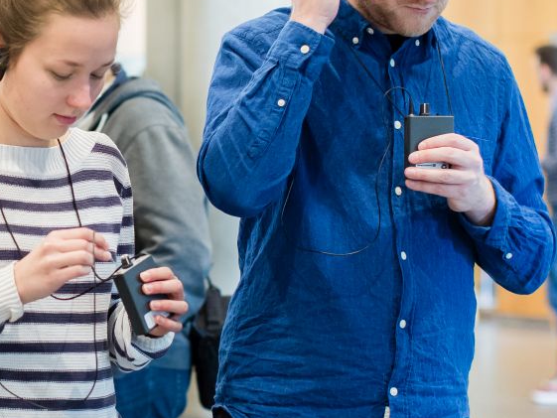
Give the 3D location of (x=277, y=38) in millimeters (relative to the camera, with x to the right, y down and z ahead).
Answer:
(-1, -235, 1703)

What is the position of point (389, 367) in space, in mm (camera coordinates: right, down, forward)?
(156, 223, 1755)

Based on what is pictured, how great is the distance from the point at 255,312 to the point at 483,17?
9597 millimetres

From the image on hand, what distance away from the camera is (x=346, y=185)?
1755 millimetres

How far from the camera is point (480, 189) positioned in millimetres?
1710

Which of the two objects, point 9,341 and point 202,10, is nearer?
point 9,341

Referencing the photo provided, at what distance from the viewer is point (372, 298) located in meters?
1.75

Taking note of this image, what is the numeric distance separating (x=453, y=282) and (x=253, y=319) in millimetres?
295

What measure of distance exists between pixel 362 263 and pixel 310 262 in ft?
0.24

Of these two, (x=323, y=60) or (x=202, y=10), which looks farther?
(x=202, y=10)

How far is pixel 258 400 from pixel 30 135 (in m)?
0.50

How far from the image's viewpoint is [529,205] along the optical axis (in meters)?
1.93

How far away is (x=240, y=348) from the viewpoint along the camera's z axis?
71.3 inches

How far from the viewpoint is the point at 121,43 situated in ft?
52.0

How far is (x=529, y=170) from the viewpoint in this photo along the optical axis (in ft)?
6.41

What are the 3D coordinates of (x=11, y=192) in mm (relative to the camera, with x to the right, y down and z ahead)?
(-366, -23, 1685)

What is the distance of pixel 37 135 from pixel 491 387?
604 cm

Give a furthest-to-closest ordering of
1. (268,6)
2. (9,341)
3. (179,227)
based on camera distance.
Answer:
(268,6) > (179,227) > (9,341)

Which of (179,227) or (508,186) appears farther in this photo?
(179,227)

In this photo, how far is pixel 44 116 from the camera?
1674mm

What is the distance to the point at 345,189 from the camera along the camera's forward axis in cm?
176

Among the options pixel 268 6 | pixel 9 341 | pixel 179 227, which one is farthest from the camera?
pixel 268 6

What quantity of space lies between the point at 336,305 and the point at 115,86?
1353 mm
